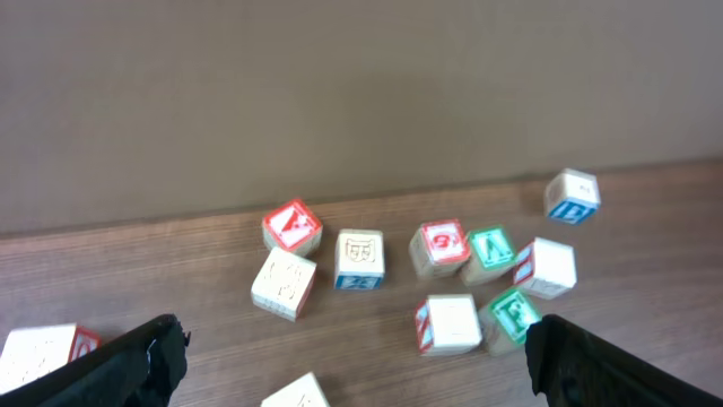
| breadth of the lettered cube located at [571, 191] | 4.4 cm. |
